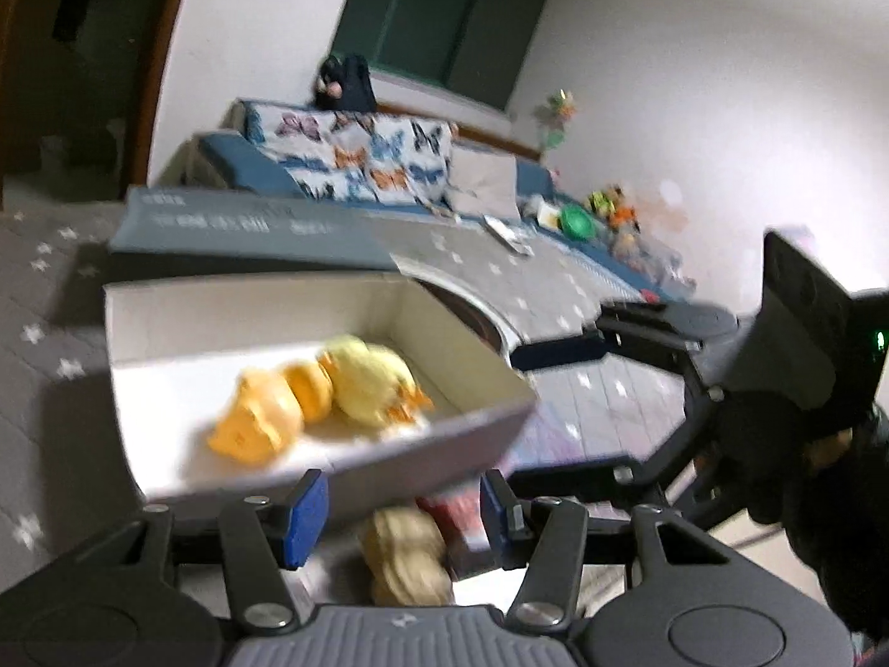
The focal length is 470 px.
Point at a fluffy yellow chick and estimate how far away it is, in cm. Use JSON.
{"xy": [375, 387], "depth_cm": 33.2}
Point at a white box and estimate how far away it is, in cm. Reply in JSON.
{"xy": [182, 340], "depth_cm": 34.7}
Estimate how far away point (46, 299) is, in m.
0.36
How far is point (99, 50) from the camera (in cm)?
231.5
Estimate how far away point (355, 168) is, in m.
2.10
